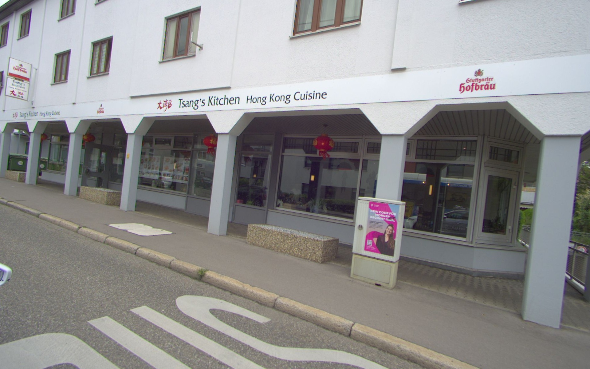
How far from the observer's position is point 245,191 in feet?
36.9

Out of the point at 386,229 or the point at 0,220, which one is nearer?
the point at 386,229

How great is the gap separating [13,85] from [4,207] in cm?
836

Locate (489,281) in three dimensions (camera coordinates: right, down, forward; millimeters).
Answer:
(4142, 1827, 6489)

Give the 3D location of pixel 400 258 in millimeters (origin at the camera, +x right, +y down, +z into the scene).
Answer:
(1789, 1090, 5209)

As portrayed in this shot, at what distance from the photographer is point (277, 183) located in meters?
10.0

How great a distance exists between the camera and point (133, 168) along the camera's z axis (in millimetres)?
10022

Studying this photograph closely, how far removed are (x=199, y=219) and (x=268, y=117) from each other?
15.5ft

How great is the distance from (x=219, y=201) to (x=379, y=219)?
4.23 meters

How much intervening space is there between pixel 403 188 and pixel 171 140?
41.3 ft

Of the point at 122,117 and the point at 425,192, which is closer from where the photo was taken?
the point at 122,117

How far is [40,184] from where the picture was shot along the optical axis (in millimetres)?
15905

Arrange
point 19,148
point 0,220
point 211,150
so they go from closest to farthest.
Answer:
point 0,220
point 211,150
point 19,148

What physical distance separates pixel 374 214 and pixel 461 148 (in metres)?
4.69

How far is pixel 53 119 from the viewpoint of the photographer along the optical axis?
13.3m

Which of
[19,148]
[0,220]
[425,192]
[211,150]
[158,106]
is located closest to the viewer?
[0,220]

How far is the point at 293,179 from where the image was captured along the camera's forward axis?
16.7 m

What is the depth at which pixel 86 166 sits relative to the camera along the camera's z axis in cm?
1419

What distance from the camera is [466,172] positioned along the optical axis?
44.9 feet

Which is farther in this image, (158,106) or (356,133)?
(158,106)

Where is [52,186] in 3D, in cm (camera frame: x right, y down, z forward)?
(-1254, -30, 1560)

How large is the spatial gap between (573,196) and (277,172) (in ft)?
24.1

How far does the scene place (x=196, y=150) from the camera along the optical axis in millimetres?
11793
